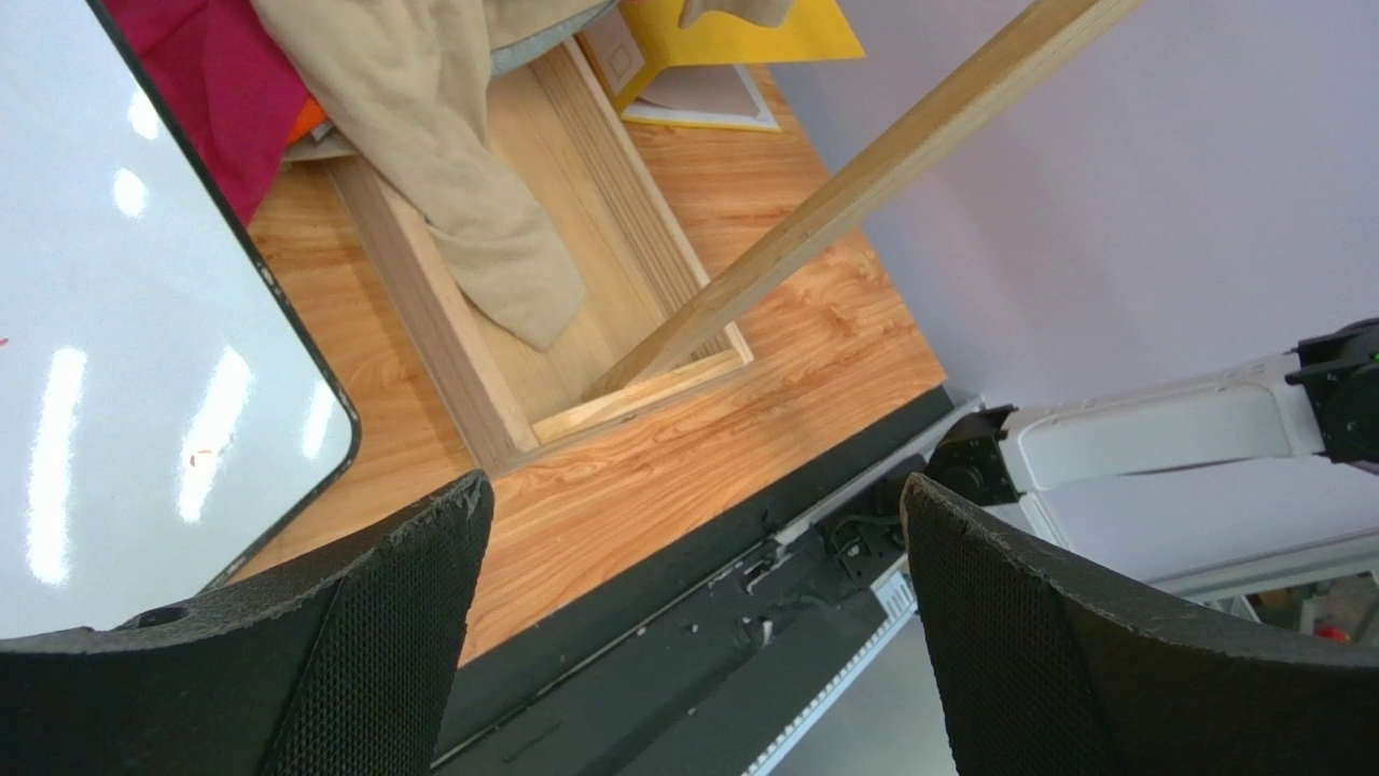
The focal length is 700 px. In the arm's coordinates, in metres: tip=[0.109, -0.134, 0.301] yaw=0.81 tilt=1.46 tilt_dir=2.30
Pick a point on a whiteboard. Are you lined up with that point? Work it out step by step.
Whiteboard: pixel (179, 424)
Where the gripper would land if it went straight down: (354, 680)
Error right in the image ≈ -0.110 m
Error up in the image ≈ 0.082 m
Image right, in the arm's axes = (cos(yaw), sin(yaw)) = (cos(0.81), sin(0.81)) = (0.689, 0.724)
Image up, in the arm's axes = (-sin(yaw), cos(yaw)) = (-0.724, 0.689)
Move = error right × image right + error up × image up = -0.110 × (0.689, 0.724) + 0.082 × (-0.724, 0.689) = (-0.135, -0.023) m
Goal = tip + move = (0.109, -0.134) + (-0.135, -0.023) = (-0.026, -0.157) m
Length of the move = √((-0.135)² + (-0.023)²) = 0.137 m
Lined up (within 0.02 m)? 0.137 ≥ 0.02, so no
